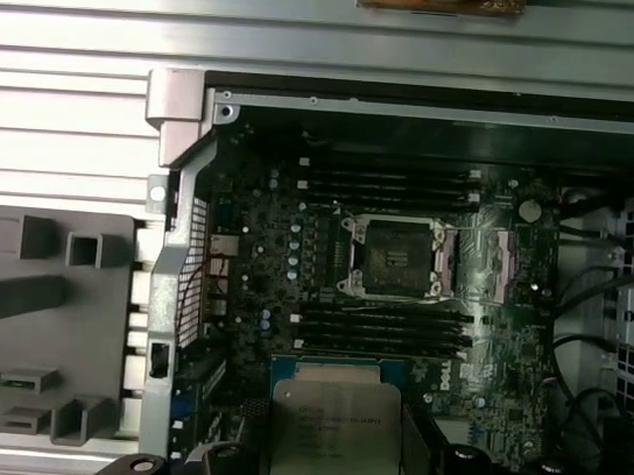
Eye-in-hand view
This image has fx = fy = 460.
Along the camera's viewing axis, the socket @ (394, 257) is 40.9 centimeters out.
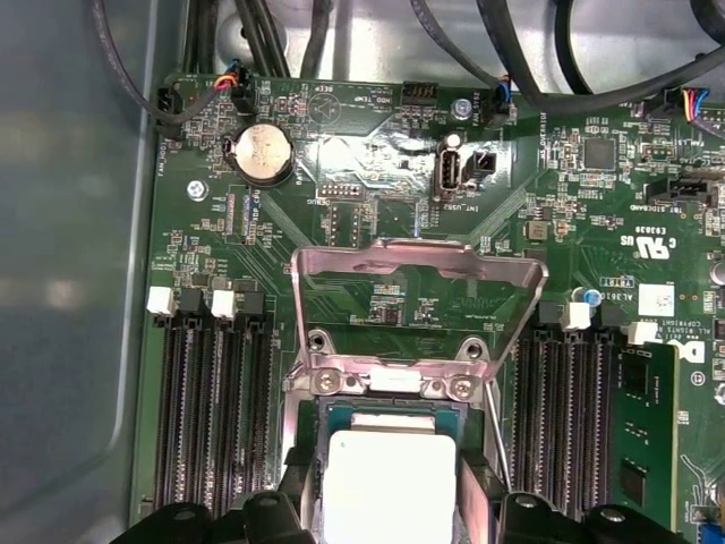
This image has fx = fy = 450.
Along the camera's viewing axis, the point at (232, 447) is 15.6 centimeters out.
